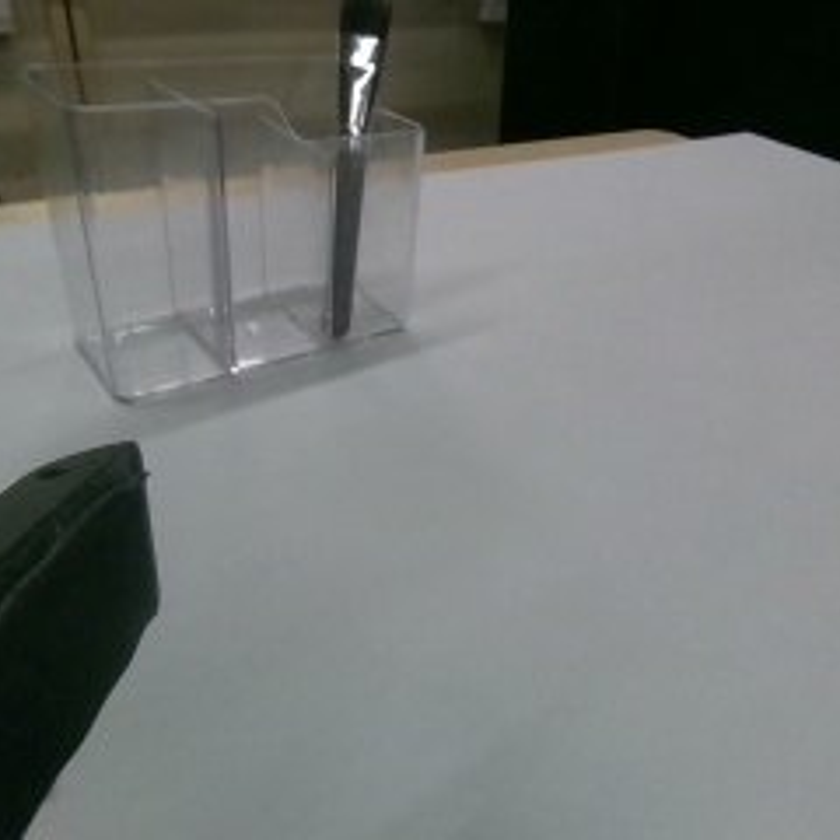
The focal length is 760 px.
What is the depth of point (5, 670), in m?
0.062
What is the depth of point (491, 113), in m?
1.959
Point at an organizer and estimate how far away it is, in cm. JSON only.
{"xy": [190, 148], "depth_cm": 23.5}
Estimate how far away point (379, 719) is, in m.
0.178
